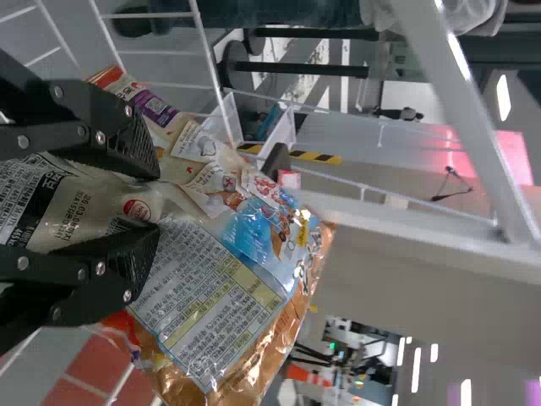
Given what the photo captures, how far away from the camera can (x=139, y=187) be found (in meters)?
0.157

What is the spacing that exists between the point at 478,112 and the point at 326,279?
180.2cm

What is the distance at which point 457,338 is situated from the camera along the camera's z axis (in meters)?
1.794

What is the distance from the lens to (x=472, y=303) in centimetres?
156.5

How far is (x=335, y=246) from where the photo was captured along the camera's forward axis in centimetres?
170.1

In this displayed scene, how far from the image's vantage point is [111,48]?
0.228m

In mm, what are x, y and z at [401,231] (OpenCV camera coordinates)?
(90, 21, 235)

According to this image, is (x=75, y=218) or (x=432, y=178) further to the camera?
(x=432, y=178)

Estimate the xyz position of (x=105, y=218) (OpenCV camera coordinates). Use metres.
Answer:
(-0.077, 0.008, 0.151)

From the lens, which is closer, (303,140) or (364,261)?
(364,261)

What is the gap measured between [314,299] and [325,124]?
47.08 inches

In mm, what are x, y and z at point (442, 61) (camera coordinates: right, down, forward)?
(77, -65, 152)

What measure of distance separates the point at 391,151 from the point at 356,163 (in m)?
0.238

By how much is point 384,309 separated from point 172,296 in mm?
1933

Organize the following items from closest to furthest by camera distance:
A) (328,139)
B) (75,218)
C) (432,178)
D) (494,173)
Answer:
(75,218), (494,173), (432,178), (328,139)

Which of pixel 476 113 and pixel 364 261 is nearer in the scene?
pixel 476 113

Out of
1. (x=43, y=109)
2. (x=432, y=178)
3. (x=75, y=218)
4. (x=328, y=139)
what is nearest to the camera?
(x=43, y=109)

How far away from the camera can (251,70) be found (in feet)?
7.044

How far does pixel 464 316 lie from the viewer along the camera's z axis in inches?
64.95

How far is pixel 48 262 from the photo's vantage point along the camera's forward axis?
101 mm

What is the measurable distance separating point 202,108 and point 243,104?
42.4 cm

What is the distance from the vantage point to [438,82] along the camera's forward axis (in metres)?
0.159

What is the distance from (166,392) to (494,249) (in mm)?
208
